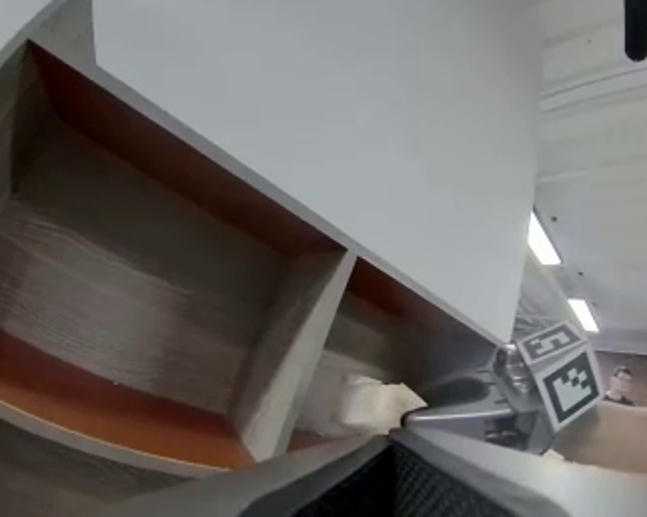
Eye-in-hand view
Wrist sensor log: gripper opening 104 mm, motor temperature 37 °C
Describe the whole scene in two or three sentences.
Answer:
The view is tilted and shows a wooden shelf unit with open compartments, reddish-brown inner surfaces and a large white panel above. A pale, crumpled-looking item sits in the smaller compartment, near the gripper at the bottom of the picture. On the right are black-and-white square markers, a ceiling with bright lights, and a person in the background.
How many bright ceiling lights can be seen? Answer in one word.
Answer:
Two
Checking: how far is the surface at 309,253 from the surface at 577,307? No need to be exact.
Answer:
3.95 metres
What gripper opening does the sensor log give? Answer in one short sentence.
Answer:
The gripper opening is 104 mm.
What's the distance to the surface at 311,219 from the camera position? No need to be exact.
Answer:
0.25 metres
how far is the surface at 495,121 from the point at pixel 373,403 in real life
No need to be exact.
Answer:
0.81 metres
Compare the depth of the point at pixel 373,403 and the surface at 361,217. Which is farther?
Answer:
the surface at 361,217
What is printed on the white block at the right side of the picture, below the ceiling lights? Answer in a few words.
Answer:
Black-and-white square markers
